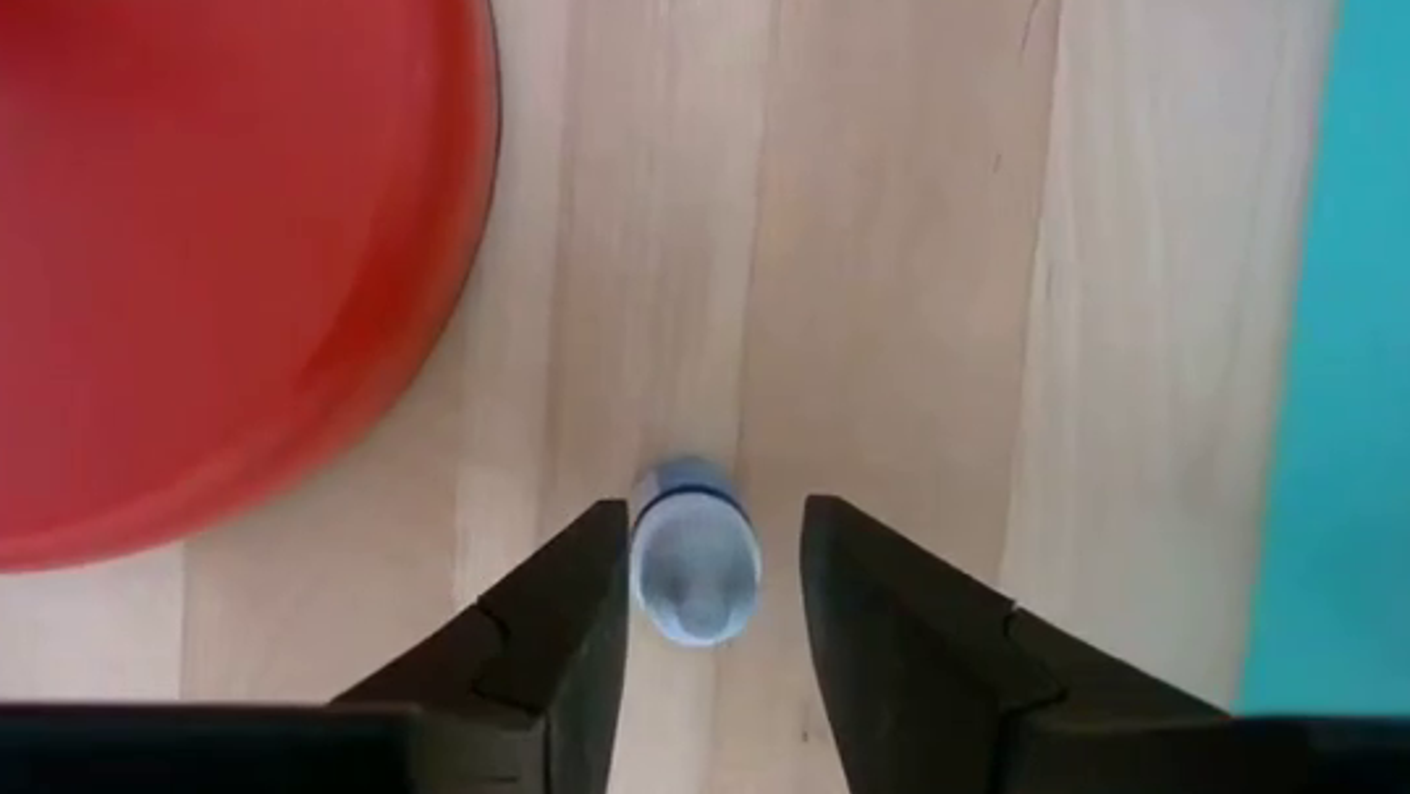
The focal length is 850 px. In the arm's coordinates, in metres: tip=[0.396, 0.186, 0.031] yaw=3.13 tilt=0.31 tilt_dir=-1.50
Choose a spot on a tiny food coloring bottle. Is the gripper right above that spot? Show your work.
Tiny food coloring bottle: at (695, 562)
Going straight down, the gripper lands at: (722, 527)
Gap right in the image ≈ -0.004 m
Gap up in the image ≈ -0.004 m
Image right, in the arm's axes = (cos(yaw), sin(yaw)) = (cos(3.13), sin(3.13)) = (-1.000, 0.012)
Image up, in the arm's axes = (-sin(yaw), cos(yaw)) = (-0.012, -1.000)
Move = gap right × image right + gap up × image up = -0.004 × (-1.000, 0.012) + (-0.004) × (-0.012, -1.000) = (0.004, 0.004) m
New position = tip + move = (0.396, 0.186) + (0.004, 0.004) = (0.400, 0.190) m
Distance to move = √(0.004² + 0.004²) = 0.006 m
Lined up (within 0.02 m)? 0.006 < 0.02, so yes
